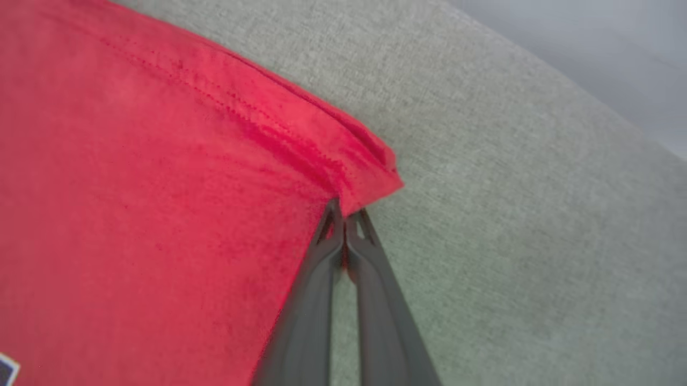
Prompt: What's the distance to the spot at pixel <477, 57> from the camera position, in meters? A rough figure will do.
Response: Looks like 0.13 m.

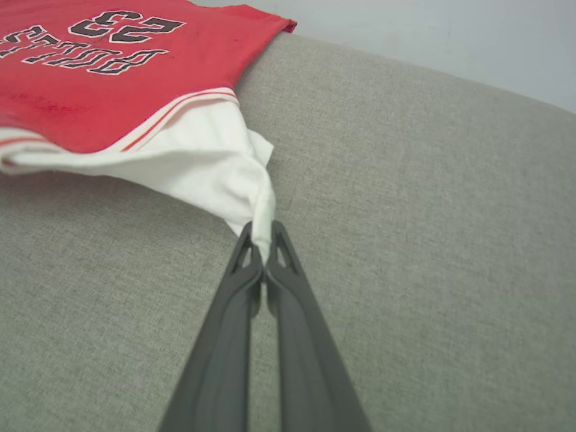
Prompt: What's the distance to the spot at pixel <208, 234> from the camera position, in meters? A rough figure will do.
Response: Looks like 0.17 m.

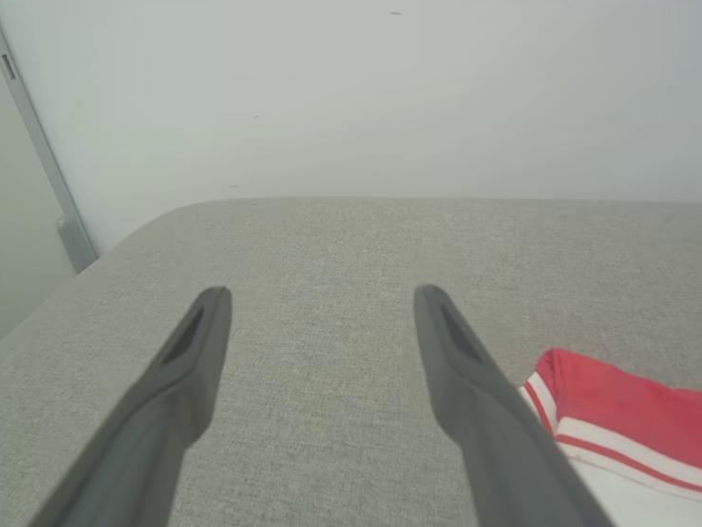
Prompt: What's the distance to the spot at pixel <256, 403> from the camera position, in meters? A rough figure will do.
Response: Looks like 0.26 m.

